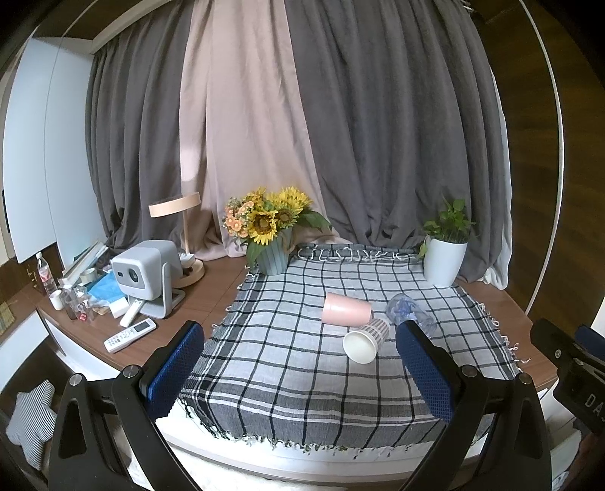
(1) Suppose the lamp gets nudged to the right in the picture; would it end up more centred?
[A] no
[B] yes
Solution: B
(2) If the image were displayed upside down on a monitor, which of the lamp or the pink cup would a viewer see further up the screen?
[A] the lamp
[B] the pink cup
Solution: B
(3) After the white potted plant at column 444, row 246 and the pink cup trade places, the pink cup ends up on which side of where it started in the image, left or right?
[A] left
[B] right
Solution: B
(4) Of the lamp or the white potted plant, which would a left-moving sweep hit last?
[A] the white potted plant
[B] the lamp
Solution: B
